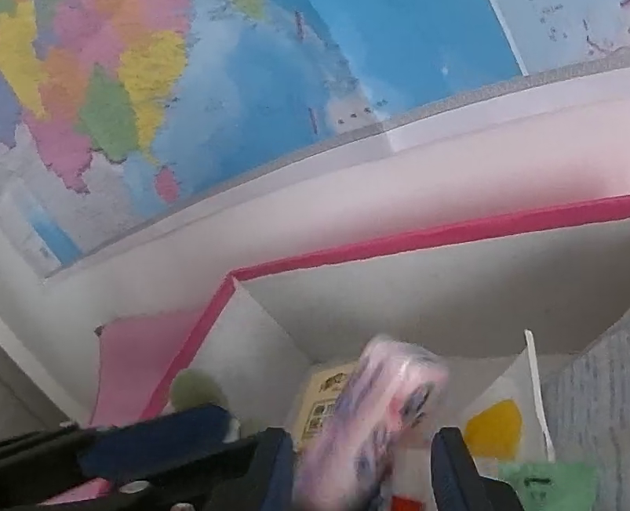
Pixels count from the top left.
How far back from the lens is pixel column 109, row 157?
approximately 38.3 cm
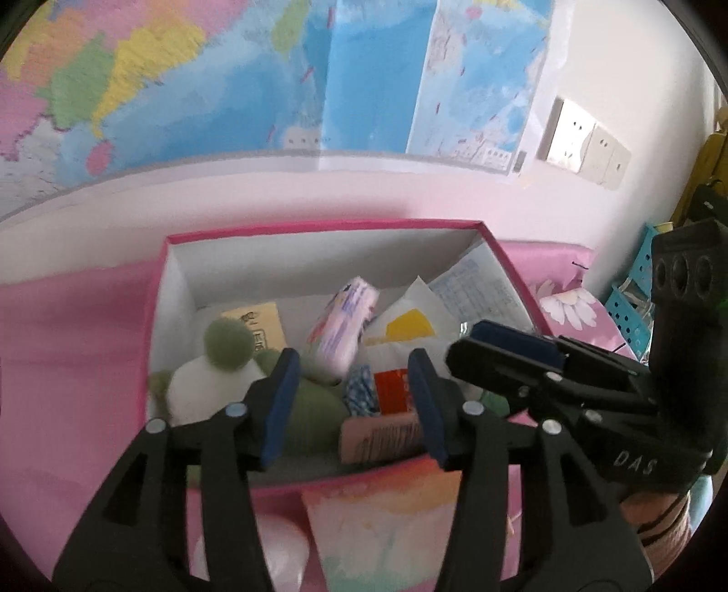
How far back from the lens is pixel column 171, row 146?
approximately 16.6 cm
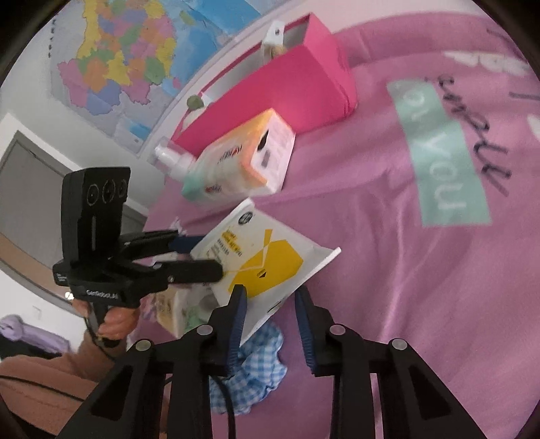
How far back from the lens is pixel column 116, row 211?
approximately 16.7 cm
